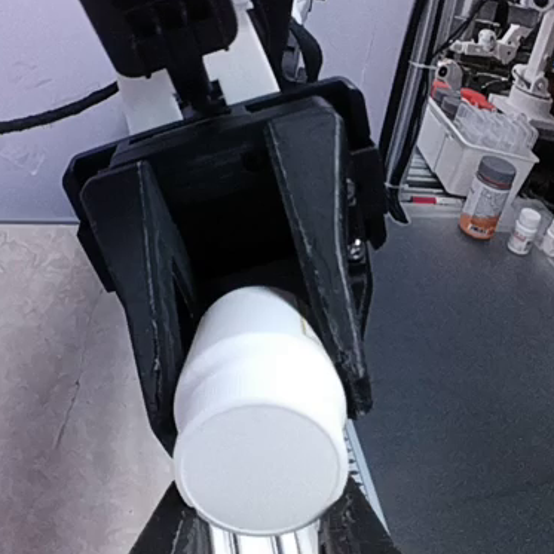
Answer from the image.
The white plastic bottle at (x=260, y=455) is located 0.025 metres from the end effector's fingertips.
